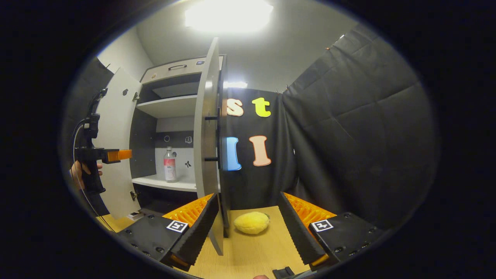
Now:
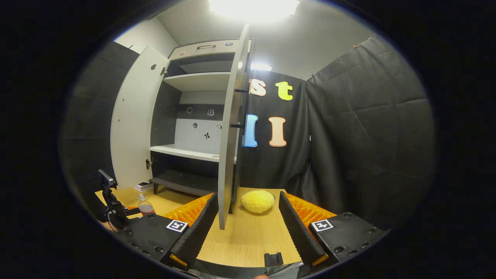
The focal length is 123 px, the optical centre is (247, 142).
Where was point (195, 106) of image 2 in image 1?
[172, 134]
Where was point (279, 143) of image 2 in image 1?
[264, 162]
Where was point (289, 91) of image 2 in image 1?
[266, 107]
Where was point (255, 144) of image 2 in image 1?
[239, 167]
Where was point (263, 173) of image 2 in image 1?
[252, 194]
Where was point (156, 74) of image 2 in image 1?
[129, 100]
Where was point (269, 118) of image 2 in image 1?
[250, 138]
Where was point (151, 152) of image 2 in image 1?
[134, 185]
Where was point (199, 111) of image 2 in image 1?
[176, 139]
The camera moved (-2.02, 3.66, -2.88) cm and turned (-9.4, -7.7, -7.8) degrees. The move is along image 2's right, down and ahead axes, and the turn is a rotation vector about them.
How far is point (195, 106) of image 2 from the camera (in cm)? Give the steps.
Same point in image 1: (172, 134)
Lens distortion: too large to triangulate
Estimated depth ≈ 79.4 cm
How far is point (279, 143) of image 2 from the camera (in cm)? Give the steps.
Same point in image 1: (264, 162)
Lens distortion: small
Without the rotation = (264, 162) rotated by (9.4, 7.7, 7.8) degrees = (279, 145)
Shift in y = 145 - 143 = 2 px, too small to triangulate
Estimated depth ≈ 108.4 cm
